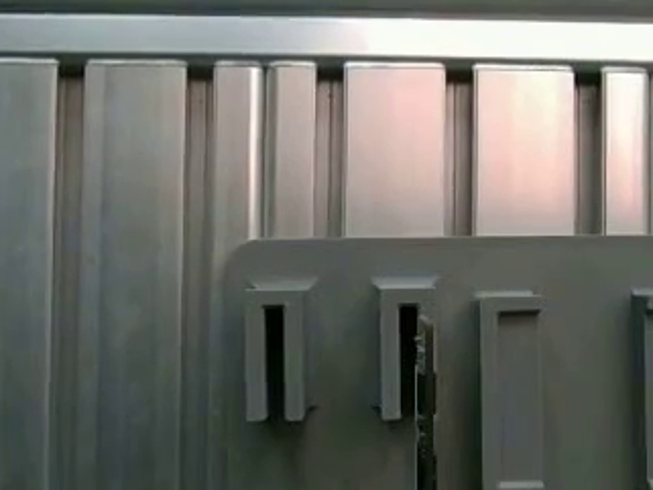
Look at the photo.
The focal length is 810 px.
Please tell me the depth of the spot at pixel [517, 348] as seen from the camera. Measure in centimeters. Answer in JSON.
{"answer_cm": 22.6}
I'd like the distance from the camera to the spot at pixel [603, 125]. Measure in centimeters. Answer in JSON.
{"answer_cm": 24.5}
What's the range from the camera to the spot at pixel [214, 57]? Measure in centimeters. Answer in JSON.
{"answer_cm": 25.0}
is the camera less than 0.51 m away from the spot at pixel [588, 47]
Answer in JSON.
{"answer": true}
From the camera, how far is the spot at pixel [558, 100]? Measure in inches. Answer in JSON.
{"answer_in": 9.6}
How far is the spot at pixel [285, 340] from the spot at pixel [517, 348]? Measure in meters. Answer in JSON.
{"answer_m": 0.066}
